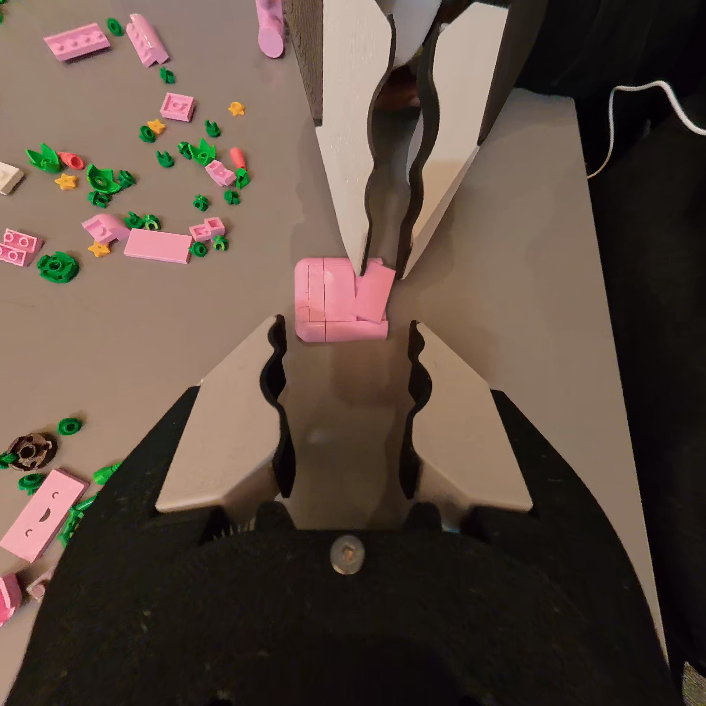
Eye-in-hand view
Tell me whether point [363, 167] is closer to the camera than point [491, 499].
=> no
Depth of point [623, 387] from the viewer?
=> approx. 167mm
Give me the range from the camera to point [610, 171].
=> approx. 198mm
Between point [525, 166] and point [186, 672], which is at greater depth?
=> point [525, 166]
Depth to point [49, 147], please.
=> approx. 172mm
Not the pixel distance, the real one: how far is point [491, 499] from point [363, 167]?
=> approx. 127mm
